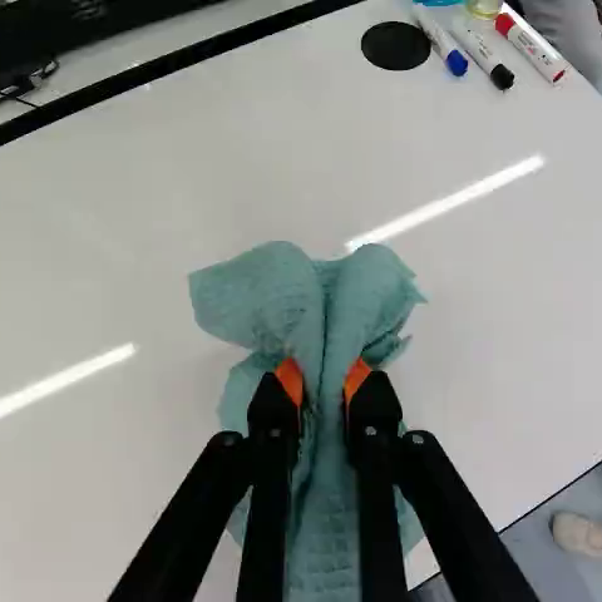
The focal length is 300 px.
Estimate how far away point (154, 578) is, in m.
0.080
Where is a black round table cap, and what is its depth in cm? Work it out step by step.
Location: (396, 47)
Opposite edges: (361, 45), (430, 45)
Size in the image = 430 − 361 = 69 px
Physical size ≈ 8.9 cm
Distance = focal length × physical size / size in the image = 300 × 8.9 / 69 = 38.7 cm
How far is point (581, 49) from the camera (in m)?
0.683
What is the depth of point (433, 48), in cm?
38.1
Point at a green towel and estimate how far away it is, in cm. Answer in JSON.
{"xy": [280, 304], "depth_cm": 14.1}
